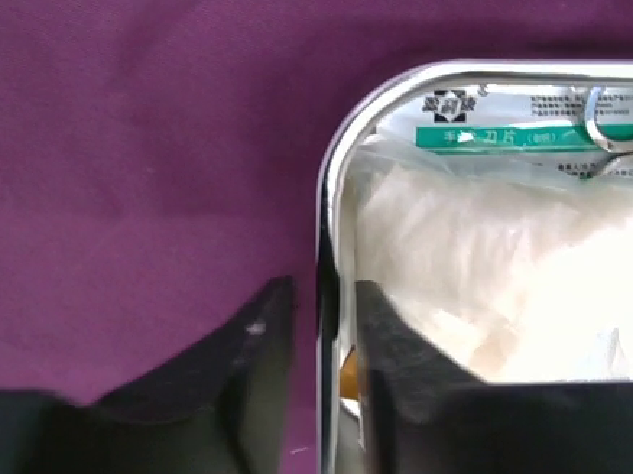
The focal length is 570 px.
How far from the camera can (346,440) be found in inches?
7.80

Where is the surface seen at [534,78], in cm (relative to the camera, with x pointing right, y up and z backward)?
(4.7, 3.4, -11.9)

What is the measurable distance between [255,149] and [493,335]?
83mm

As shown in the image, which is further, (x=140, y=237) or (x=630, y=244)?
(x=140, y=237)

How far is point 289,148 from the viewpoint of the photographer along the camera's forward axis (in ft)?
0.532

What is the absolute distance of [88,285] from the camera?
18.3 cm

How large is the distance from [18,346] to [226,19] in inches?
5.12

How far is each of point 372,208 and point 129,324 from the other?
0.097 metres

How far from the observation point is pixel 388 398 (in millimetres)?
74

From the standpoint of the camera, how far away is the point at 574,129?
158mm

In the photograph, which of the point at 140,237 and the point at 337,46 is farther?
the point at 140,237

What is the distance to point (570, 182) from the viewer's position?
14.5 cm

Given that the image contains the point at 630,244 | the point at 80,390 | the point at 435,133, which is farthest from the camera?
the point at 80,390

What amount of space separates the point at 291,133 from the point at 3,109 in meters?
0.077

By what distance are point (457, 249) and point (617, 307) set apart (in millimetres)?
46

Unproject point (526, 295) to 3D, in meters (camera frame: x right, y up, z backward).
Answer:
(0.054, -0.015, -0.142)

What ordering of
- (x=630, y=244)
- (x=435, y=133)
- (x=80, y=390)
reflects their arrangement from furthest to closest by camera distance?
(x=80, y=390) → (x=435, y=133) → (x=630, y=244)

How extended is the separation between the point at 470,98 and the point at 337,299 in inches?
2.61

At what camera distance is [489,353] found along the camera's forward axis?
14.9 cm

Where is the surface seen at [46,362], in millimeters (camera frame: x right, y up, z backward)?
(-92, -43, -198)

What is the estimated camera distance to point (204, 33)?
0.477 ft

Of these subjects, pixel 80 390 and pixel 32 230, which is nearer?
pixel 32 230

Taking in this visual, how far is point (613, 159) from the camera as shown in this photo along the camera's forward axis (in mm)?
163
